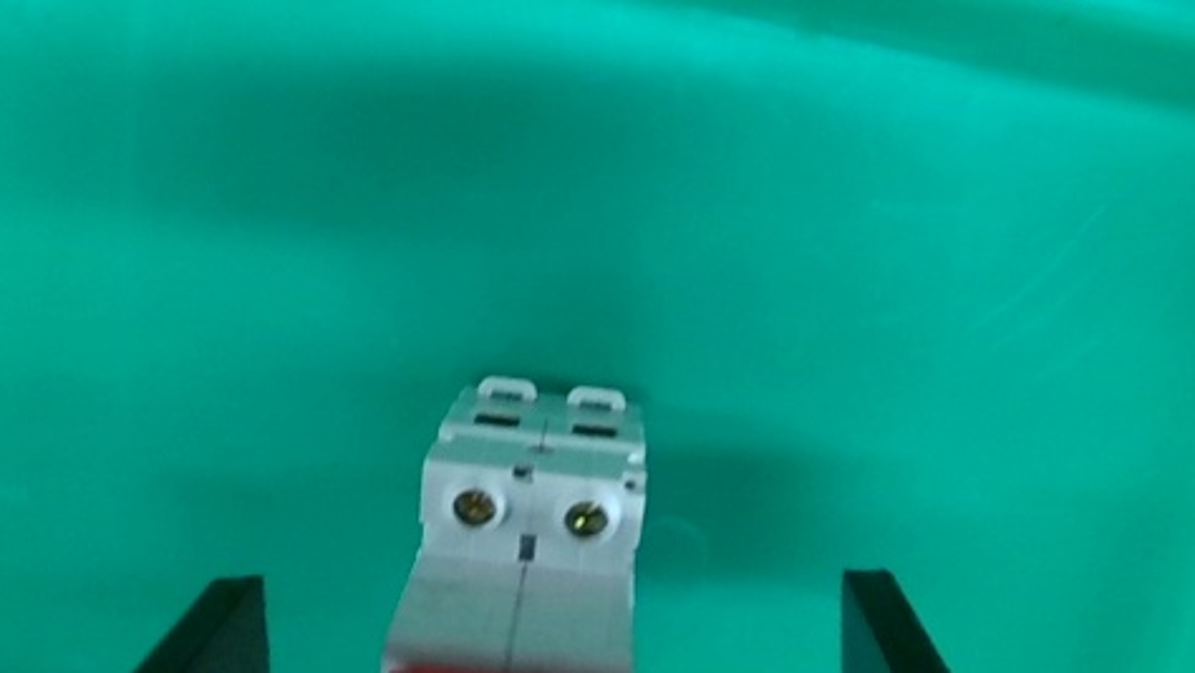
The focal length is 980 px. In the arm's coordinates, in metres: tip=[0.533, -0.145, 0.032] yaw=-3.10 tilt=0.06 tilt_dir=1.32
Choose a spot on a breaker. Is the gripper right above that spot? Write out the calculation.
Breaker: at (523, 638)
Spot straight below the gripper: (554, 590)
Offset right in the picture: about -0.003 m
Offset up in the picture: about 0.006 m (measured parallel to the ground, though from here the point appears below the landing spot)
Picture right, in the arm's axes = (cos(yaw), sin(yaw)) = (cos(-3.10), sin(-3.10)) = (-0.999, -0.042)
Picture up, in the arm's axes = (-sin(yaw), cos(yaw)) = (0.042, -0.999)
Move = offset right * picture right + offset up * picture up = -0.003 * (-0.999, -0.042) + 0.006 * (0.042, -0.999) = (0.003, -0.006) m
Target = tip + move = (0.533, -0.145) + (0.003, -0.006) = (0.536, -0.151) m
Length of the move = sqrt(0.003^2 + (-0.006)^2) = 0.007 m
Lined up (within 0.02 m)? 0.007 < 0.02, so yes
